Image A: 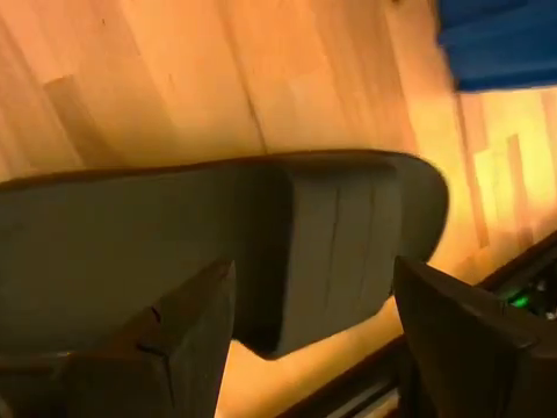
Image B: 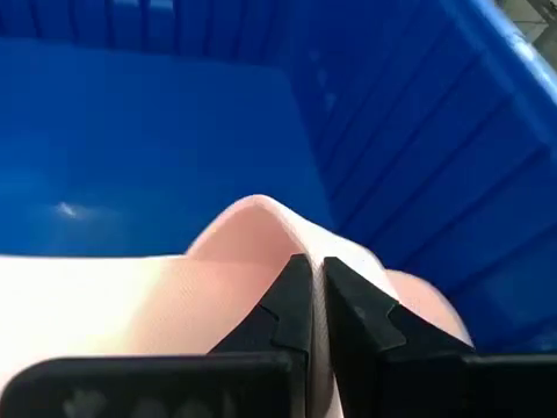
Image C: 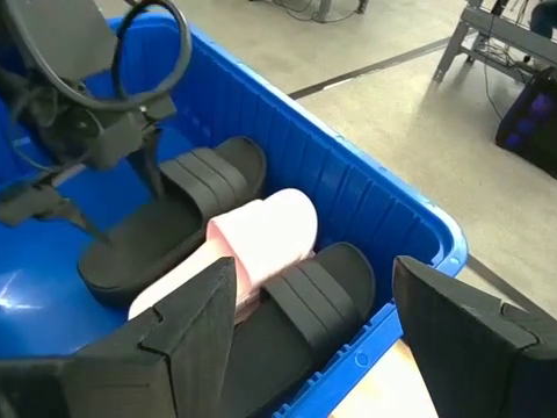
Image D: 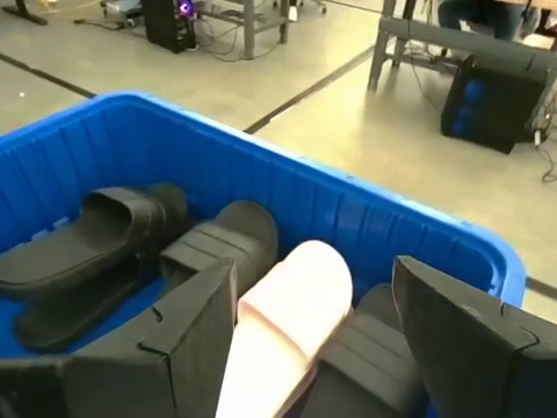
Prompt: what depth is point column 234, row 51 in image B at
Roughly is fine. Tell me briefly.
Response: 0.42 metres.

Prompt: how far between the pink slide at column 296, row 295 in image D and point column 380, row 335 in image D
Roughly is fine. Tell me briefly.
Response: 0.09 metres

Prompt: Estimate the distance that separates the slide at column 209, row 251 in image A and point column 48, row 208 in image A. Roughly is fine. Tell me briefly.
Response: Looks like 0.07 metres.

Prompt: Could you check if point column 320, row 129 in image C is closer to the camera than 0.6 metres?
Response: yes

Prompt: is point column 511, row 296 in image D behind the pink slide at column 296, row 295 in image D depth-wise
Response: no

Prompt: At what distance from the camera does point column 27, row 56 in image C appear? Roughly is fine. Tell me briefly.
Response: 0.26 metres or so.

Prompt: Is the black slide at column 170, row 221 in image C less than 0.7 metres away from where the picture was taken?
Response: yes

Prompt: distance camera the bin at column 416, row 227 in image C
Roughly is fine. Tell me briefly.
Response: Estimated at 0.39 metres.

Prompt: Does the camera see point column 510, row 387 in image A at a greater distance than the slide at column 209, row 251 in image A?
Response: no

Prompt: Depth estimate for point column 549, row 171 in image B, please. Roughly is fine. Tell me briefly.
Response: Its depth is about 0.16 metres.

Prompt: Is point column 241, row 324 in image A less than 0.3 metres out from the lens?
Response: yes

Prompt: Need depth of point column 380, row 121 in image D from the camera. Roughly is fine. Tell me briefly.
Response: Close to 2.79 metres.

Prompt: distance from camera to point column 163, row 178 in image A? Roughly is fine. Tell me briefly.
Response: It's 0.17 metres away.

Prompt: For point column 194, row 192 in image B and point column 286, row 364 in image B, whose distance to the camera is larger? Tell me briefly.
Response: Farther: point column 194, row 192 in image B

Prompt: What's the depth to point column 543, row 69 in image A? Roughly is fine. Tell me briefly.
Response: 0.19 metres.

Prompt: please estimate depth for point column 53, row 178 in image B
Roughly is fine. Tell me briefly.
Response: Its depth is about 0.30 metres.

